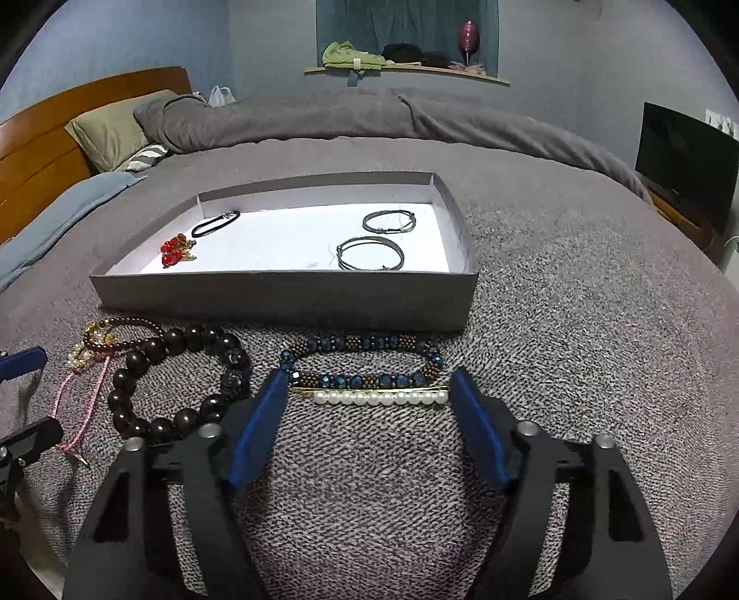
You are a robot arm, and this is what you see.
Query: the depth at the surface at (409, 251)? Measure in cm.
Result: Approximately 20.6cm.
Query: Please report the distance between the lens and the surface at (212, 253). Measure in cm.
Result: Roughly 23.4cm from the viewpoint.
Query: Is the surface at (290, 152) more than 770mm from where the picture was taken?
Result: no
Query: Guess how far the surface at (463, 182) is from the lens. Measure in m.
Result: About 0.362m from the camera.
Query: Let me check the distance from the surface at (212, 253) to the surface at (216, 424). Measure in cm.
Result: approx 20.5cm
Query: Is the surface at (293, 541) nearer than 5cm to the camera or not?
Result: no
